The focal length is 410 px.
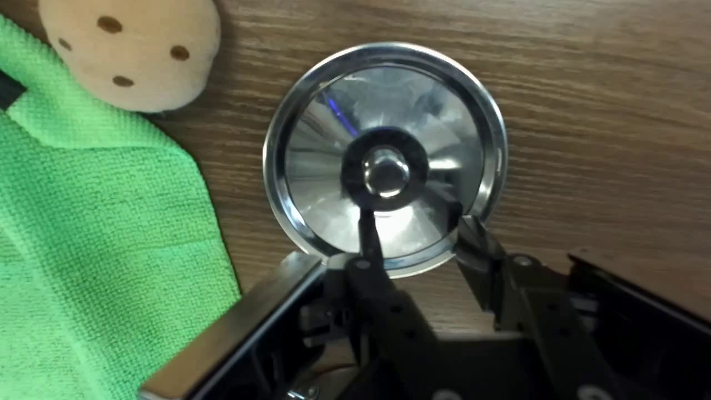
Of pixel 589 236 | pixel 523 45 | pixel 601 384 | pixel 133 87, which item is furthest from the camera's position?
pixel 589 236

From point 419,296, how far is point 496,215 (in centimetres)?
8.4

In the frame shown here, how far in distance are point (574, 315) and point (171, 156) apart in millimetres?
151

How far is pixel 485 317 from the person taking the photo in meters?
0.132

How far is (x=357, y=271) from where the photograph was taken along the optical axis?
125mm

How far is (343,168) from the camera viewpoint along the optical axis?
0.168 meters

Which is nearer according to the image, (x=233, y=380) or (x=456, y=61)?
(x=233, y=380)

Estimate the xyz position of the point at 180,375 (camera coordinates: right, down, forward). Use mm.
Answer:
(-36, 35, 83)

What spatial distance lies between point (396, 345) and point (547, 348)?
32 millimetres

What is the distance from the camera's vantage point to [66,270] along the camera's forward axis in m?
0.166

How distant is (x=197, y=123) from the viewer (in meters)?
0.165

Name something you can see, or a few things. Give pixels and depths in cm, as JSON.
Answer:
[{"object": "lid", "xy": [383, 146], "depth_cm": 16.5}]

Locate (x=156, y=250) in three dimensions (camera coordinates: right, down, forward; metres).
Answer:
(-0.087, 0.022, 0.178)

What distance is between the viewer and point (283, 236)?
0.180 m

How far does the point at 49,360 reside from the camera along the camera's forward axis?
196mm

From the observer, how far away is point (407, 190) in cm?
17.1

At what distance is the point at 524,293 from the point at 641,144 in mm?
106

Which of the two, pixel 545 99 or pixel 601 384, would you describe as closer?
pixel 601 384
